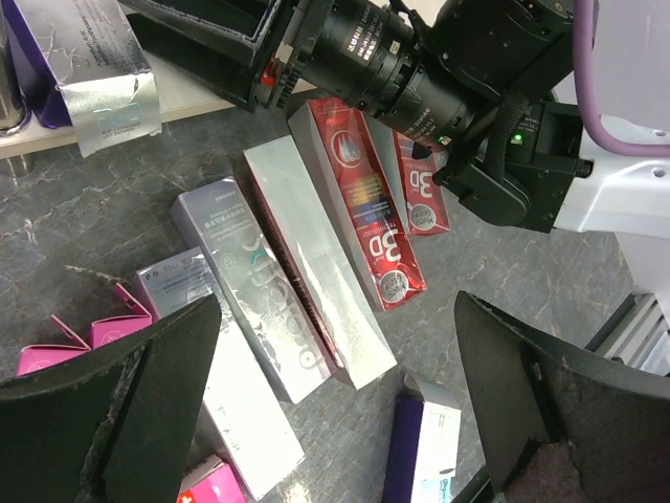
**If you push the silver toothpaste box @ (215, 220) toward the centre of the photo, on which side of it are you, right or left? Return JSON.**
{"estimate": "left"}

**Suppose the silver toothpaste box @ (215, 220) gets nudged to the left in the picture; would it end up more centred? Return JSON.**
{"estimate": "no"}

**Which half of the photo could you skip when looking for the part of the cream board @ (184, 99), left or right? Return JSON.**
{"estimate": "right"}

